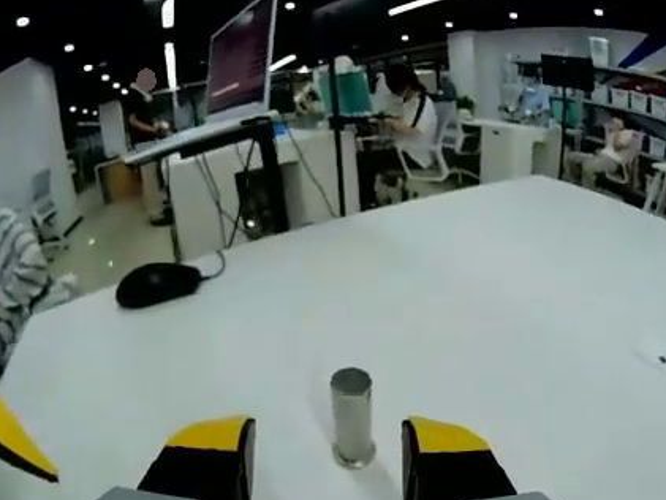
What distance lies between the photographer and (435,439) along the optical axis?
8.3 centimetres

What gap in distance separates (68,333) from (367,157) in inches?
81.97

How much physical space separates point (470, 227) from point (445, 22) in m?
6.126

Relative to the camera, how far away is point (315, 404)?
0.208m

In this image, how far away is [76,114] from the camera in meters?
3.604

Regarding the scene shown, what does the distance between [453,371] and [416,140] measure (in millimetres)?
2098

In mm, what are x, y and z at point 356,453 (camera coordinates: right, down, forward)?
(14, 109, 157)

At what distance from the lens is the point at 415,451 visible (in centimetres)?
7.9

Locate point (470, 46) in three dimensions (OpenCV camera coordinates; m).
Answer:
(2.374, -3.521, 4.657)

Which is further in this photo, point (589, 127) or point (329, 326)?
point (589, 127)

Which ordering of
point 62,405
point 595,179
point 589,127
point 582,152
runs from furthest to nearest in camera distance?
point 589,127, point 582,152, point 595,179, point 62,405

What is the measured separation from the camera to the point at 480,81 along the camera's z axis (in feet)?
16.015

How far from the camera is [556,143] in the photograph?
3.015 metres

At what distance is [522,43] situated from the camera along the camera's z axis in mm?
4068

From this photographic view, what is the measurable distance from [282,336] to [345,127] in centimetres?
187.0

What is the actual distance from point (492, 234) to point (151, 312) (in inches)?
17.98

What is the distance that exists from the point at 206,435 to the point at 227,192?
6.346 feet

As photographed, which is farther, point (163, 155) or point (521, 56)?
point (521, 56)

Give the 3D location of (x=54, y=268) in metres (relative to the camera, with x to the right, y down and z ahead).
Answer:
(-2.760, 0.123, 2.492)

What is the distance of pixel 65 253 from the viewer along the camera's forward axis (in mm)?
2804

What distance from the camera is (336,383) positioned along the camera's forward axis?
0.144m

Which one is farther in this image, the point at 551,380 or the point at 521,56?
the point at 521,56

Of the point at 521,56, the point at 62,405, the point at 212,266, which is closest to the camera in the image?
the point at 62,405
